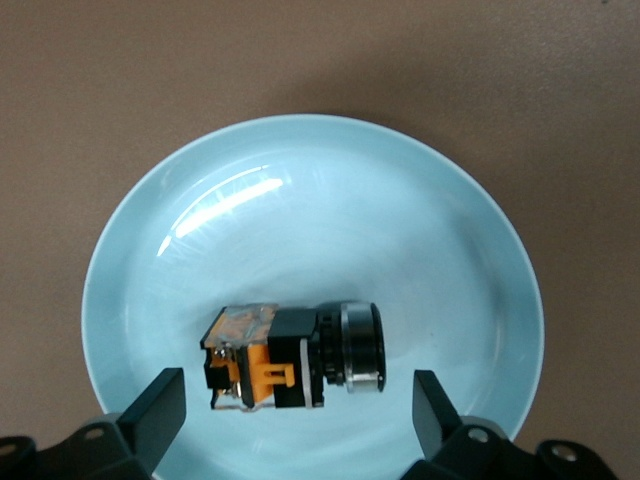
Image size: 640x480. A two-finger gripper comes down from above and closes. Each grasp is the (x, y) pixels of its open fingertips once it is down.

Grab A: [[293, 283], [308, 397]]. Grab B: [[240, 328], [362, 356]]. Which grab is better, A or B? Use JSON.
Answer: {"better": "A", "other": "too_narrow"}

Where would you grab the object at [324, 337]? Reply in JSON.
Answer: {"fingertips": [[281, 255], [296, 421]]}

